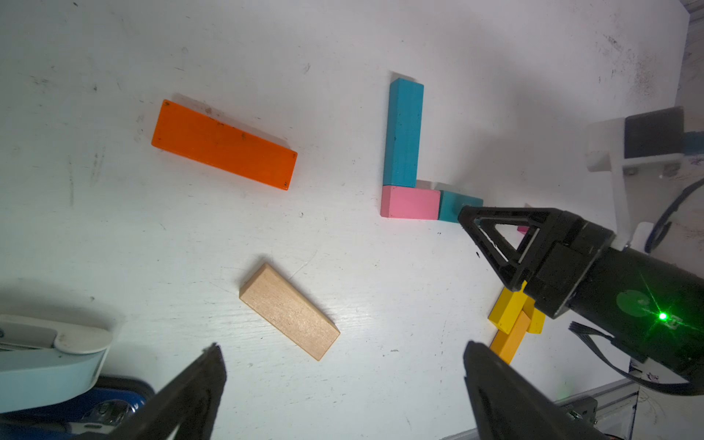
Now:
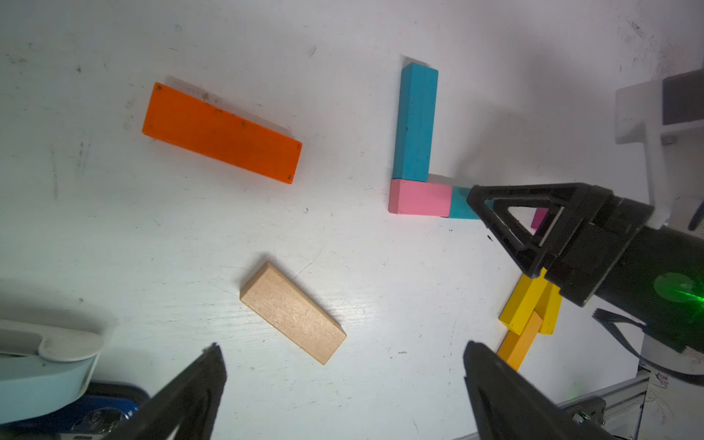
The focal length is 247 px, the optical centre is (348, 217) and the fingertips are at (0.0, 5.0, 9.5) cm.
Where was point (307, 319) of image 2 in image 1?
[303, 317]
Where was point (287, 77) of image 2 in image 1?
[284, 92]
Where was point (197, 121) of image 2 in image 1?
[201, 134]
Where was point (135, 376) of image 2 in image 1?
[140, 370]
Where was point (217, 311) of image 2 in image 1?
[218, 309]
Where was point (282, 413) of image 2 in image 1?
[279, 408]
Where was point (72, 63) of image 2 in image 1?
[89, 83]
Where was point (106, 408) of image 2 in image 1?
[114, 400]
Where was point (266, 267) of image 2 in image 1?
[263, 268]
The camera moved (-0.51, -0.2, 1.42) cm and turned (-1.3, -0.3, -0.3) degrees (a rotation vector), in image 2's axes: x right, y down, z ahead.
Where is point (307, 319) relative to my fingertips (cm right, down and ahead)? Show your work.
In image 1: (303, 317)
Lens distortion: small
Without the rotation = (303, 317) rotated by (1.3, 0.3, 0.3) degrees = (304, 310)
Shift in y = 310 − 319 = -9 px, too small to triangulate
Estimated depth ≈ 19.4 cm
Right of the camera ≈ -3.2 cm
Down from the camera ≈ 7.6 cm
From the fingertips = (right, down, depth) − fingertips = (-3.2, 7.6, 19.4) − (0.0, 5.0, 9.5) = (-3.2, 2.6, 9.9) cm
Between the fingers? no
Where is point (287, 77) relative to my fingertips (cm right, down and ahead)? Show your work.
In image 1: (284, 92)
Lens distortion: small
Without the rotation = (284, 92) rotated by (1.3, 0.3, 0.3) degrees = (285, 85)
Shift in y = 85 − 77 = 8 px, too small to triangulate
Estimated depth ≈ 18.0 cm
Right of the camera ≈ -4.4 cm
Down from the camera ≈ -9.6 cm
From the fingertips = (right, down, depth) − fingertips = (-4.4, -9.6, 18.0) − (0.0, 5.0, 9.5) = (-4.4, -14.6, 8.5) cm
Between the fingers? no
